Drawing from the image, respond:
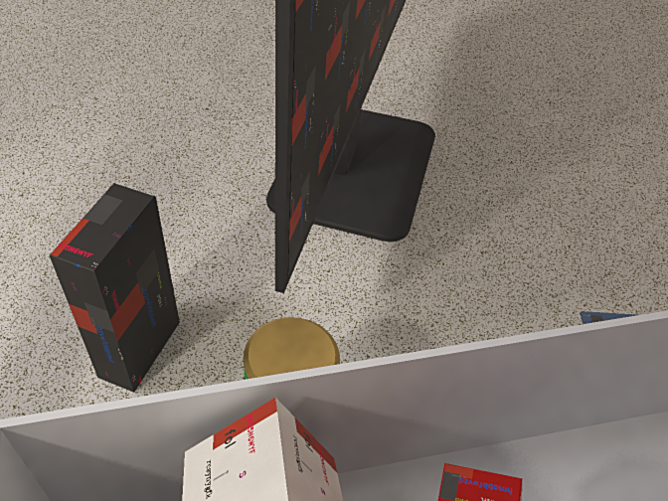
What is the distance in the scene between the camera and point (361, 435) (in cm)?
49.1

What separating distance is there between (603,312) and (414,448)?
272 mm

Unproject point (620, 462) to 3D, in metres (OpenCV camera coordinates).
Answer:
(0.244, 0.181, 0.565)

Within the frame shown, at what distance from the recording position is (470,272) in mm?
699

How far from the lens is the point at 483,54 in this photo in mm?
993

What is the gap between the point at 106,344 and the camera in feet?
1.714

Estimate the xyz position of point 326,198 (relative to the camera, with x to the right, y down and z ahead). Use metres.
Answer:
(-0.009, -0.061, 0.746)

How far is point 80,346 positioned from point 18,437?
22.9 cm

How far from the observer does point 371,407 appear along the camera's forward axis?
0.458 m

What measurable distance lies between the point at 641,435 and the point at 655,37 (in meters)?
0.731

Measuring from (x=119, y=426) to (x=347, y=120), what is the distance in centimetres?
35.5

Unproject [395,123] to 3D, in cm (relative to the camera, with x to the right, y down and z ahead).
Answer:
(8.0, -16.6, 84.8)

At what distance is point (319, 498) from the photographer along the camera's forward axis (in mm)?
371

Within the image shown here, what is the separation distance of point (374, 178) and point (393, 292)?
0.165m

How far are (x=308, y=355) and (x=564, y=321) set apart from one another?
0.308m

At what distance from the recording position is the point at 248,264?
0.684 meters

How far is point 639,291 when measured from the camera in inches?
27.49

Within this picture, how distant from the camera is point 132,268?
499 millimetres
